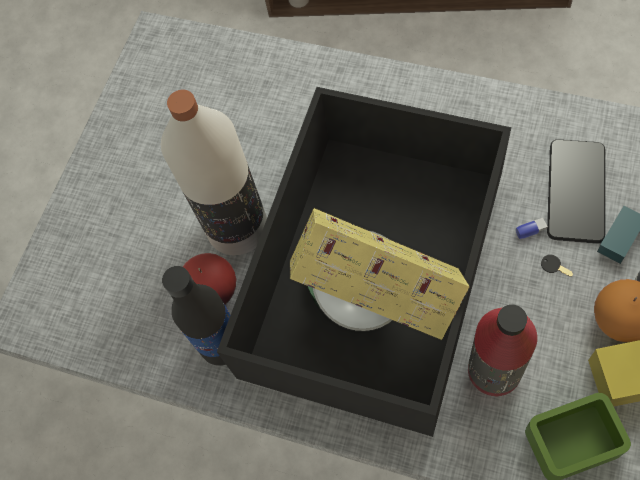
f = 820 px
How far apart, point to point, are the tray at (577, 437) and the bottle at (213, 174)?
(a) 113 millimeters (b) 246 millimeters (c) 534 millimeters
c
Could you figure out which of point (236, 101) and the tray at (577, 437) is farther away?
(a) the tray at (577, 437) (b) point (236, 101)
b
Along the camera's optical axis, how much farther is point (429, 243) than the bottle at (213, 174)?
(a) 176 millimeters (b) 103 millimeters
a
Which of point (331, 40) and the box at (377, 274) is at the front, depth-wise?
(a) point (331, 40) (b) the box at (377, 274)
b
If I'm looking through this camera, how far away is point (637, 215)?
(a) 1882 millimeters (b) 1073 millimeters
b
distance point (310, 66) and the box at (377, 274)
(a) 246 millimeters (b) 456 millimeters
b
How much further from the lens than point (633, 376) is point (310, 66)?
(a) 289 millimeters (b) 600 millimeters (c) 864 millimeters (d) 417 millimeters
a
